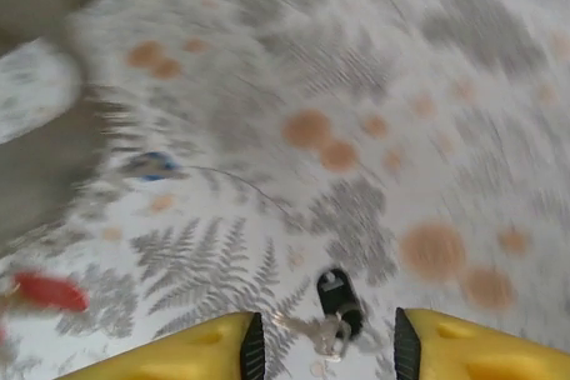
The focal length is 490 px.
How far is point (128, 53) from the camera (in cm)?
51.5
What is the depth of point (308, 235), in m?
0.350
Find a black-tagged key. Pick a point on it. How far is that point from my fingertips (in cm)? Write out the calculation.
Where the fingertips would meet: pixel (329, 333), depth ≈ 9.3 cm
Black-tagged key: pixel (335, 290), depth ≈ 32.0 cm
Ahead = object depth − fingertip depth = 32.0 − 9.3 = 22.7 cm
Right of the fingertips ≈ 0.7 cm
Down from the fingertips ≈ 5.8 cm
Distance = √(ahead² + right² + down²) = √(22.7² + 0.7² + 5.8²) = 23.4 cm
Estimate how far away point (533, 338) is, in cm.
28.4
